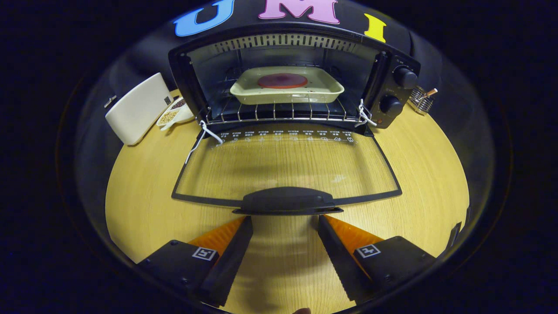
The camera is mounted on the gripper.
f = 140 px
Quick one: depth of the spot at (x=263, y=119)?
About 19.9 cm.

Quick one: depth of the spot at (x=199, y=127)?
About 26.2 cm.

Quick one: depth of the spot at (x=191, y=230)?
About 14.6 cm.

